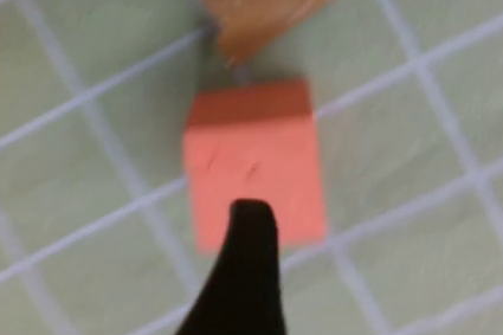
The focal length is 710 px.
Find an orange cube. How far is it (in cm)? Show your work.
Pixel: (250, 139)
Opposite edges: (187, 174), (318, 160)
Size in the image = sqrt((318 - 187)^2 + (174 - 160)^2) = 132 px
Physical size ≈ 3.5 cm
Distance = focal length * physical size / size in the image = 710 * 3.5 / 132 = 18.8 cm
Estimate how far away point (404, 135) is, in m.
0.219
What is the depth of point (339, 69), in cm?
21.6
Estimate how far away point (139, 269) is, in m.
0.236
